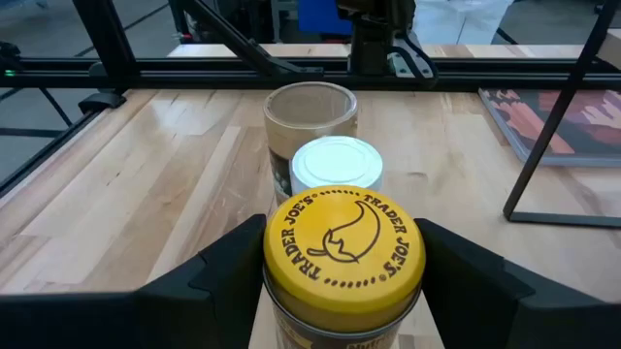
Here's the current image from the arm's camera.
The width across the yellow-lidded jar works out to 4 centimetres.
